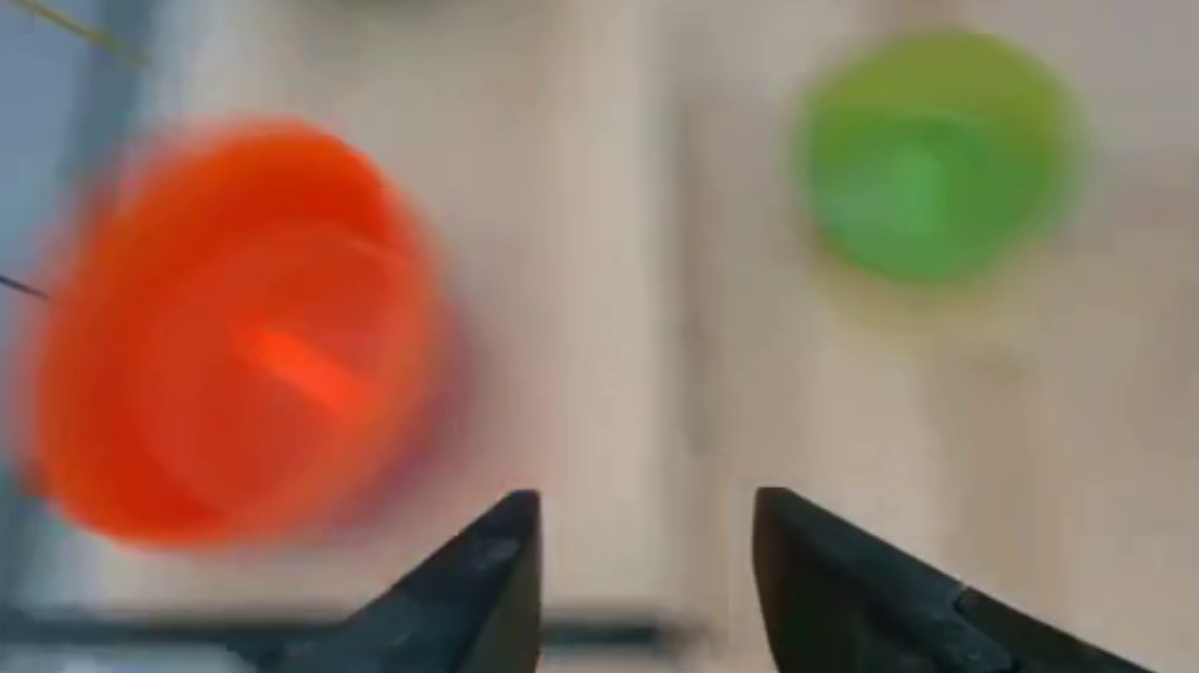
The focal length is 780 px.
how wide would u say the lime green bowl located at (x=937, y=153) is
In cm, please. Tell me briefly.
11.5 centimeters or so.
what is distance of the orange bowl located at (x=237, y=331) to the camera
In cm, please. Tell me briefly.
Depth: 23.8 centimeters.
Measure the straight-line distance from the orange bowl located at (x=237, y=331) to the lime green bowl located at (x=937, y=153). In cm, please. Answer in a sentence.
My estimate is 32.6 centimeters.
